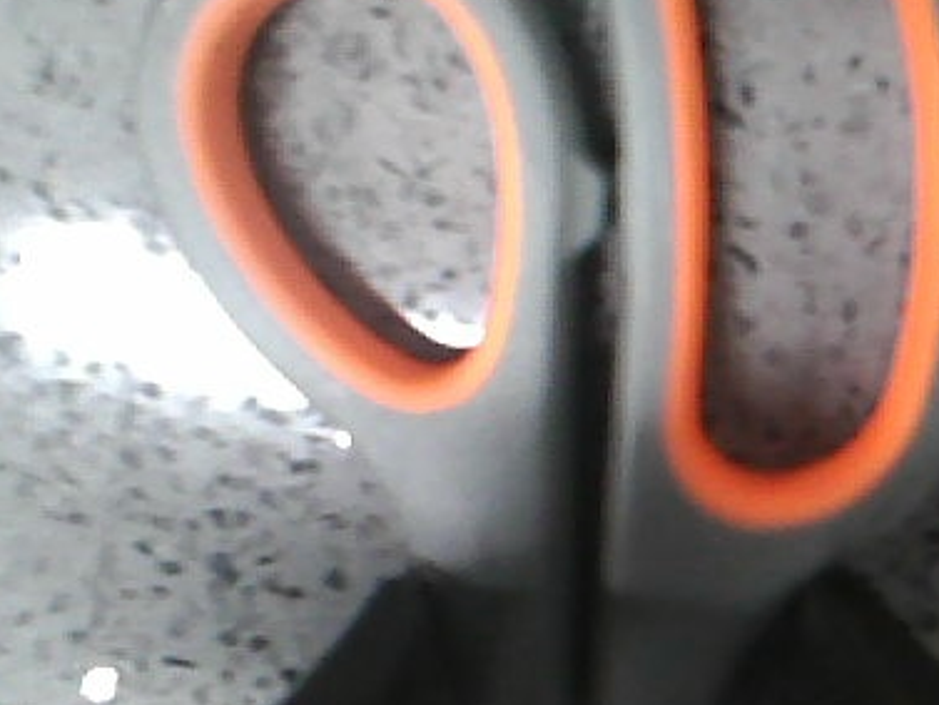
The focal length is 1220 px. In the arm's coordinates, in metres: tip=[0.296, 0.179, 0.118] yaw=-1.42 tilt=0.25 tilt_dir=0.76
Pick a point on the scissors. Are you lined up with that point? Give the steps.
Scissors: pixel (656, 262)
Spot straight below the gripper: (632, 666)
Error right in the image ≈ 0.003 m
Error up in the image ≈ 0.039 m
Image right, in the arm's axes = (cos(yaw), sin(yaw)) = (cos(-1.42), sin(-1.42)) = (0.150, -0.989)
Image up, in the arm's axes = (-sin(yaw), cos(yaw)) = (0.989, 0.150)
Move = error right * image right + error up * image up = 0.003 * (0.150, -0.989) + 0.039 * (0.989, 0.150) = (0.039, 0.003) m
Target = tip + move = (0.296, 0.179) + (0.039, 0.003) = (0.335, 0.182) m
Length of the move = sqrt(0.039^2 + 0.003^2) = 0.039 m
Lined up (within 0.02 m)? 0.039 >= 0.02, so no
